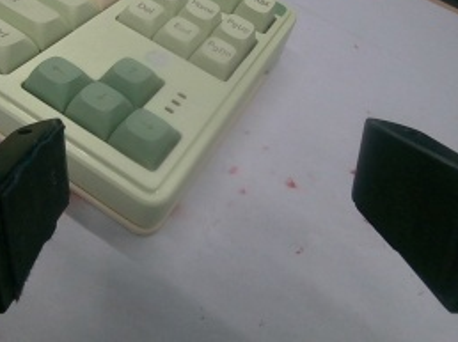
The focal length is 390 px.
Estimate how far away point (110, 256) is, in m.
0.130
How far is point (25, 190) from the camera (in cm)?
7.3
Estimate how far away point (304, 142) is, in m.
0.195
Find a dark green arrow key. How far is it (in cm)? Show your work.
Location: (100, 103)
Edge pixels: (80, 91), (116, 125)
Span in the image = √((116 − 80)² + (125 − 91)²) = 50 px
Physical span ≈ 1.7 cm
Depth = focal length × physical span ÷ span in the image = 390 × 1.7 ÷ 50 = 13.3 cm
